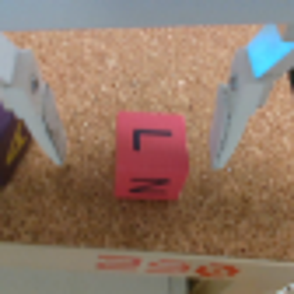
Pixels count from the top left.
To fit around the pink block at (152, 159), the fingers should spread 3.4 centimeters.
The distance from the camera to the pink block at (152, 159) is 17.6 centimeters.
